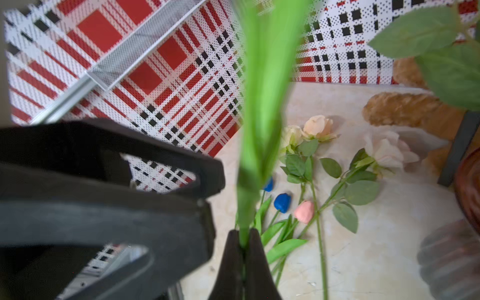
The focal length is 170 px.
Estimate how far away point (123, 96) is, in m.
0.51
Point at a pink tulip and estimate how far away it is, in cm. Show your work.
Position in the image: (304, 211)
Opposite edges: (298, 220), (312, 202)
Size in pixels = √((312 - 298)² + (220 - 202)²) = 23 px
Physical size ≈ 4.5 cm
Depth = focal length × physical size / size in pixels = 170 × 4.5 / 23 = 33.3 cm
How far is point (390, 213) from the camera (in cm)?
28.9
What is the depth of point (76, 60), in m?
0.44
